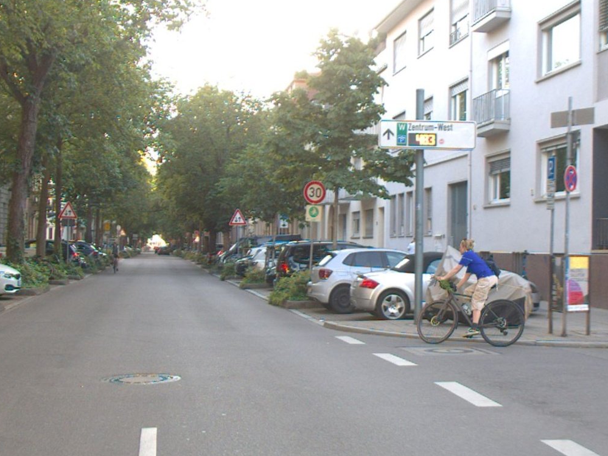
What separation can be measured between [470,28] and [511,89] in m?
4.95

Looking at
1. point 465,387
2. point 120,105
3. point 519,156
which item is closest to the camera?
point 465,387

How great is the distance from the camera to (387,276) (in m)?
20.1

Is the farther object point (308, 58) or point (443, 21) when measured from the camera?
point (443, 21)

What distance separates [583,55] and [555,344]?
1063 centimetres

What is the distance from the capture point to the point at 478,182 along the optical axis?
3096 cm

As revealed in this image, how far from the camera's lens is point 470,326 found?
15.1 metres

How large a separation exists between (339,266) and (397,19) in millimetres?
20738

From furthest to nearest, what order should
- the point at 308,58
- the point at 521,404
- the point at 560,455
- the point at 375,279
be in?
1. the point at 308,58
2. the point at 375,279
3. the point at 521,404
4. the point at 560,455

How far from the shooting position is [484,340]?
15.2 m

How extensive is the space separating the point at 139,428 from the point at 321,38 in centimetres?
1846

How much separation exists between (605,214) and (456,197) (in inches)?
455

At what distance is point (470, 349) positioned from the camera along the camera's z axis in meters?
14.7

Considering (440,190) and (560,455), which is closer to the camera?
(560,455)

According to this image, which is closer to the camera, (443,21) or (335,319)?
(335,319)

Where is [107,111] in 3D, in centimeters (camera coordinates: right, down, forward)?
(-726, -411, 3659)

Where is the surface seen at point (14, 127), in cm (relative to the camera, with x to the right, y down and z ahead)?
(-1057, -350, 3629)

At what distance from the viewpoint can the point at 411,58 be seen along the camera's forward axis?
40.0 metres

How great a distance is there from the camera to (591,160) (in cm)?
2288

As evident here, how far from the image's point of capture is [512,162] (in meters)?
27.9

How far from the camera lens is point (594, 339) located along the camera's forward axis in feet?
51.7

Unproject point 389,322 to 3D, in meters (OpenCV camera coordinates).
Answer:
(1.66, 1.75, 18.99)

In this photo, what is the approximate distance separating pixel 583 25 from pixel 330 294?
8.89m
